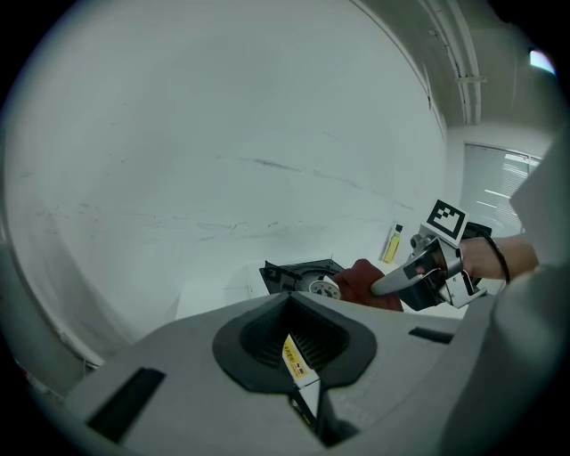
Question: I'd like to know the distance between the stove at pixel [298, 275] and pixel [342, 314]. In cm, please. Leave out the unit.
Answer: 20.2

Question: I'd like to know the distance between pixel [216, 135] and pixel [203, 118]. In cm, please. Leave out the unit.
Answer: 4.5

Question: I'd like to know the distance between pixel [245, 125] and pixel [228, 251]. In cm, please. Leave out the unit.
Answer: 27.0

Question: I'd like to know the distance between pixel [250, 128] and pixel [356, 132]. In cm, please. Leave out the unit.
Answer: 31.8

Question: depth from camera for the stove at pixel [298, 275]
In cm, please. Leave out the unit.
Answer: 26.0

